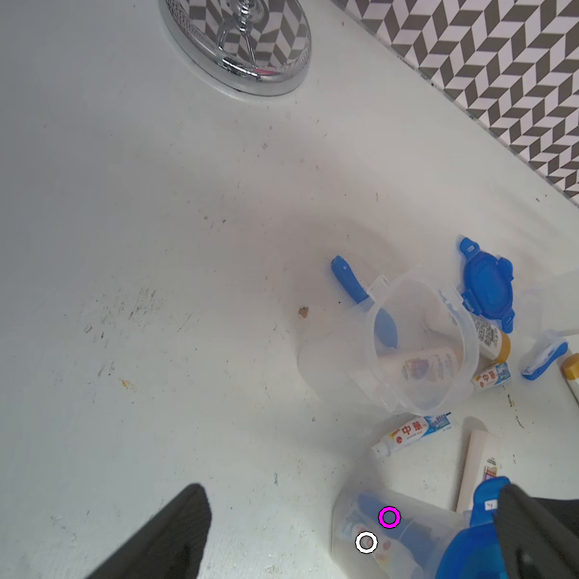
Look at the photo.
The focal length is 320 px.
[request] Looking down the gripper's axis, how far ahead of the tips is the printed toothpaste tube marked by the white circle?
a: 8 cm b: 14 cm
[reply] a
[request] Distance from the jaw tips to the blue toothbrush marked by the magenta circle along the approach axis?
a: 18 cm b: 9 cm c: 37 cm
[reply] b
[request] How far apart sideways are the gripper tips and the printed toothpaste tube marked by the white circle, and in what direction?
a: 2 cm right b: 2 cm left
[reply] a
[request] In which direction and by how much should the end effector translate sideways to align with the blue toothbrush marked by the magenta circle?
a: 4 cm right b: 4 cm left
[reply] a
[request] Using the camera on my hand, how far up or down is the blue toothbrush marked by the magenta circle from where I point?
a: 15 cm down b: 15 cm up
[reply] a
